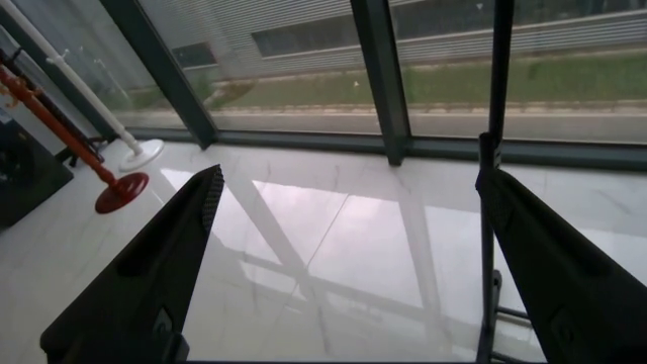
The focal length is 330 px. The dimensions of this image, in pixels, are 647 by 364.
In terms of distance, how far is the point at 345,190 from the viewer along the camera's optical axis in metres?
1.30

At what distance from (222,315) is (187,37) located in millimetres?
1251

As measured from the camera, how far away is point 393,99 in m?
1.19

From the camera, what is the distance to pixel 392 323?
90.3cm

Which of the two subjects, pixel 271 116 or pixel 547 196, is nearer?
pixel 547 196

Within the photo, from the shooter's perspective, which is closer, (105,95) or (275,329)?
(275,329)

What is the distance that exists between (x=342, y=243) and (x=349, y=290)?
0.17 metres

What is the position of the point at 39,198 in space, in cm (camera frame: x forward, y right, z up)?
(237.4, -200.4, -10.8)

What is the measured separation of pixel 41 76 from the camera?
107.82 inches

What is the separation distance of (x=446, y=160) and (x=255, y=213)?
2.568 feet

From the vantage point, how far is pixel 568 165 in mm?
1035

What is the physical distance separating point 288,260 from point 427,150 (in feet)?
2.16

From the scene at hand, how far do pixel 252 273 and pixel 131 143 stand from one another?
158.8 cm

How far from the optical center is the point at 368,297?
0.97 meters

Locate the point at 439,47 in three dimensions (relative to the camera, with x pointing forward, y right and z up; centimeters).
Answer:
(109.0, 39.6, 45.2)

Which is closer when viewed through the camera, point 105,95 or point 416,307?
point 416,307

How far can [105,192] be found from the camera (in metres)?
2.04

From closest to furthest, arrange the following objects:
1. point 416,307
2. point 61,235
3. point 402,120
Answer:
point 416,307
point 402,120
point 61,235

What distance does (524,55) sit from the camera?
1.00 metres

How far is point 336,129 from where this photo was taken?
155.5 cm

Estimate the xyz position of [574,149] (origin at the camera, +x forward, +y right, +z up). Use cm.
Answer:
(104.3, 81.0, 11.0)

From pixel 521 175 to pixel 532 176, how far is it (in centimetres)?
3.2

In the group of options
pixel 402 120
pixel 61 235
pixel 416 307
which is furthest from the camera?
pixel 61 235
